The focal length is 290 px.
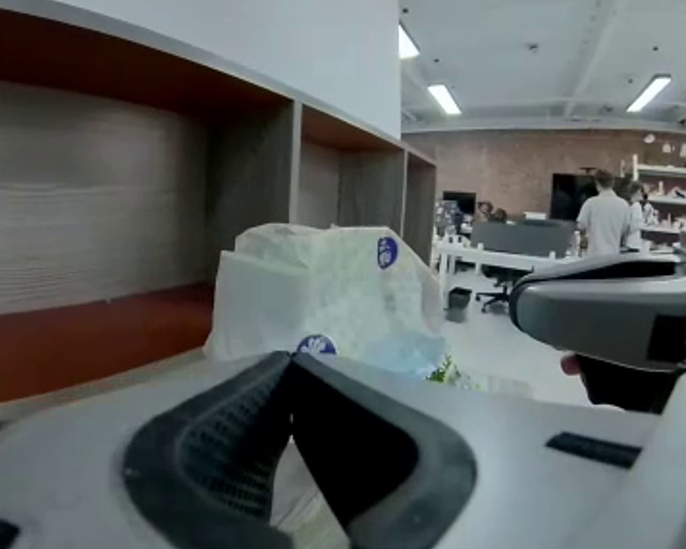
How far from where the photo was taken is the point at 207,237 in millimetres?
316

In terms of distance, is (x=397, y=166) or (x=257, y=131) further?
(x=397, y=166)

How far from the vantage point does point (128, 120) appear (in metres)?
0.201

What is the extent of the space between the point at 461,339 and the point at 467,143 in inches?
139.67

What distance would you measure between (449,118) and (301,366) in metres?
5.417

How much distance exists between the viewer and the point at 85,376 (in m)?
0.134

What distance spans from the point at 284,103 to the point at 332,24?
38.1cm

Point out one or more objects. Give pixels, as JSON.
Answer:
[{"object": "pack", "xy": [324, 286]}]

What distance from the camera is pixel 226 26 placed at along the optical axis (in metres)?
0.252

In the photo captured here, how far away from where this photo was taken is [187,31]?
0.216 m

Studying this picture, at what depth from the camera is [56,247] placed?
17.8 cm

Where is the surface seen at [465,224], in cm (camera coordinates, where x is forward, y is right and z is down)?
(443.6, 190.9, -72.3)

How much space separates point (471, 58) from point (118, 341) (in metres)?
3.932

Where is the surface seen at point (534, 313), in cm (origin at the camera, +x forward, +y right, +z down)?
(13.4, 9.2, 2.1)

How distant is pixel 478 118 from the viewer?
425.7cm

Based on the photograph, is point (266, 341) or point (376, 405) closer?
point (376, 405)

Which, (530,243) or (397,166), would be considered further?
(530,243)

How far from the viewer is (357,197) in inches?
21.14
